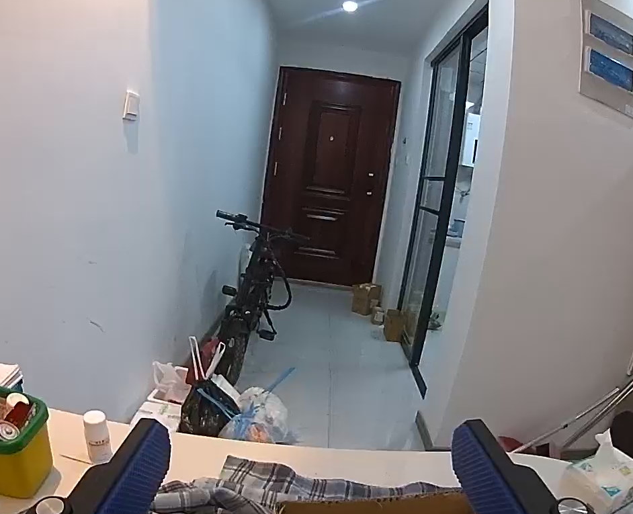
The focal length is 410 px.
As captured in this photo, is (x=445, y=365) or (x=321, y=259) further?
(x=321, y=259)

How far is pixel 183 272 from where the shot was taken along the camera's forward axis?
1.921 metres

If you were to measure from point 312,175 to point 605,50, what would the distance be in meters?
3.042

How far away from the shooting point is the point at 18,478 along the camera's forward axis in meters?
0.302

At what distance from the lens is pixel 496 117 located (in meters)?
1.447

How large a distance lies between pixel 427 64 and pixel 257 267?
84.84 inches

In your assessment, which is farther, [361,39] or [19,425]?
[361,39]

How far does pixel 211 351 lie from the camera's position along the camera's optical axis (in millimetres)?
1659

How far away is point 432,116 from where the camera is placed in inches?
112.19

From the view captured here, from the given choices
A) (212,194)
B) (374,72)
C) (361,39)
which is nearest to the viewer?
(212,194)

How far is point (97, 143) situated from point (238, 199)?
1985 millimetres

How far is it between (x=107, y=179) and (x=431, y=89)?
2.603 meters

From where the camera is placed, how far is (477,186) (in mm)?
1590

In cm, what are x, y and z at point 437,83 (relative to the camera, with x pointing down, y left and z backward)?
(-130.3, -88.1, -278.7)

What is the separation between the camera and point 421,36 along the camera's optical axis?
306.5 cm

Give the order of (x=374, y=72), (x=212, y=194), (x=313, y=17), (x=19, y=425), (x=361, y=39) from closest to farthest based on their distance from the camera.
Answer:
1. (x=19, y=425)
2. (x=212, y=194)
3. (x=313, y=17)
4. (x=361, y=39)
5. (x=374, y=72)

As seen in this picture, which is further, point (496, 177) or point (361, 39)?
point (361, 39)

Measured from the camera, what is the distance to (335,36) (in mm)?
3465

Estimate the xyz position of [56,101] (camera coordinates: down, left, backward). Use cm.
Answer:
(-38.6, 59.7, -78.0)

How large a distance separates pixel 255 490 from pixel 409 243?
2.850 m

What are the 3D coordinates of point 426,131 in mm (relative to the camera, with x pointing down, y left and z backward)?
(-975, -831, -2992)

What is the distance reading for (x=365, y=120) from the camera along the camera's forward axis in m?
3.911

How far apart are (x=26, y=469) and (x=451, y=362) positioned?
5.168 ft
